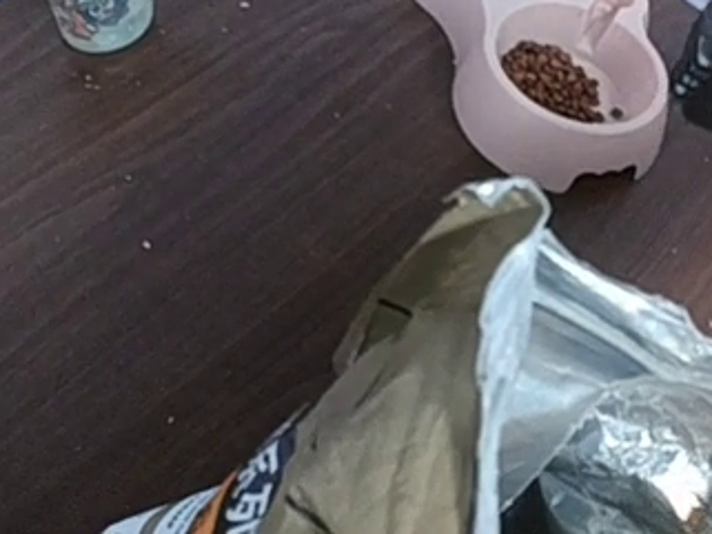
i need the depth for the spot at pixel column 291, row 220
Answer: About 46.5 cm
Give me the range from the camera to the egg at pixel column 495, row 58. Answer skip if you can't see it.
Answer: skip
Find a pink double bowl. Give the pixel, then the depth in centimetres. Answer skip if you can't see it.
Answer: column 584, row 153, 46.7 cm
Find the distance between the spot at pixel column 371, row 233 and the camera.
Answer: About 46.5 cm
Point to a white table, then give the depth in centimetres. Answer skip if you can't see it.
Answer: skip
